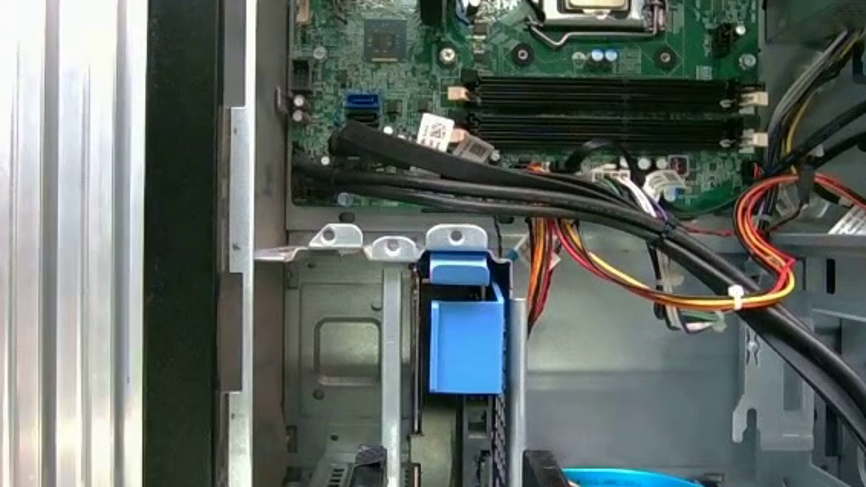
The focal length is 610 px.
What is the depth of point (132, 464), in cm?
33.1
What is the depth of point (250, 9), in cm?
16.4
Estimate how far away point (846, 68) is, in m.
0.327
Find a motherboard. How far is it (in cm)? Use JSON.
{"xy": [501, 9], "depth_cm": 31.7}
